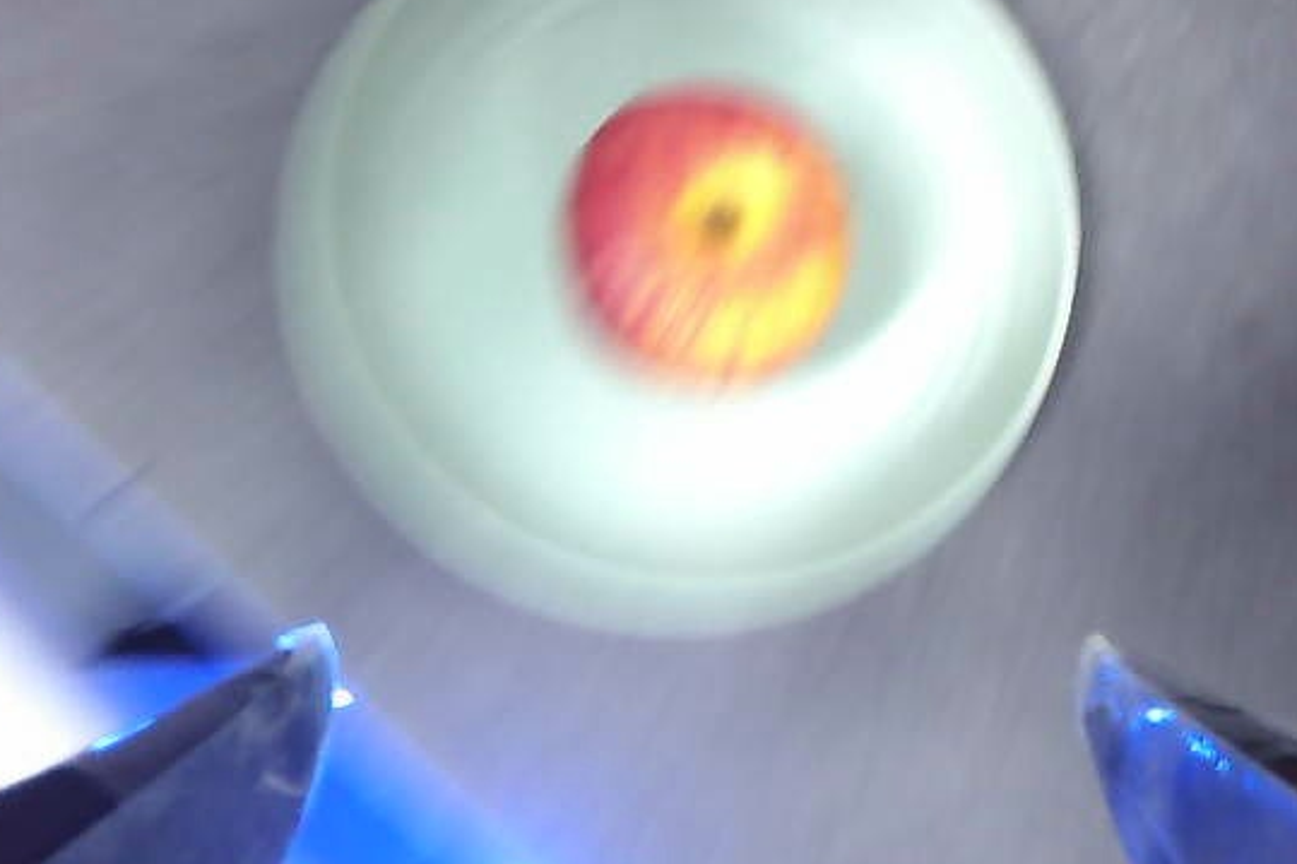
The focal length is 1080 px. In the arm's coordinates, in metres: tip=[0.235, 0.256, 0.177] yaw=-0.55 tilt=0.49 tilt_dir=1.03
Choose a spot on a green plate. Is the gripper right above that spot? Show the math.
Green plate: pixel (607, 496)
Going straight down, the gripper lands at: (709, 623)
Gap right in the picture ≈ -0.029 m
Gap up in the picture ≈ 0.035 m
Picture right, in the arm's axes = (cos(yaw), sin(yaw)) = (cos(-0.55), sin(-0.55)) = (0.853, -0.523)
Picture up, in the arm's axes = (-sin(yaw), cos(yaw)) = (0.523, 0.853)
Move = gap right × picture right + gap up × picture up = -0.029 × (0.853, -0.523) + 0.035 × (0.523, 0.853) = (-0.006, 0.045) m
Target = tip + move = (0.235, 0.256) + (-0.006, 0.045) = (0.229, 0.301) m
Length of the move = √((-0.006)² + 0.045²) = 0.045 m
Lined up (within 0.02 m)? 0.045 ≥ 0.02, so no
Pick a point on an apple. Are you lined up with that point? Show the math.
Apple: pixel (708, 220)
Going straight down, the gripper lands at: (709, 623)
Gap right in the picture ≈ -0.002 m
Gap up in the picture ≈ 0.091 m
Picture right, in the arm's axes = (cos(yaw), sin(yaw)) = (cos(-0.55), sin(-0.55)) = (0.853, -0.523)
Picture up, in the arm's axes = (-sin(yaw), cos(yaw)) = (0.523, 0.853)
Move = gap right × picture right + gap up × picture up = -0.002 × (0.853, -0.523) + 0.091 × (0.523, 0.853) = (0.046, 0.079) m
Target = tip + move = (0.235, 0.256) + (0.046, 0.079) = (0.281, 0.335) m
Length of the move = √(0.046² + 0.079²) = 0.091 m
Lined up (within 0.02 m)? 0.091 ≥ 0.02, so no
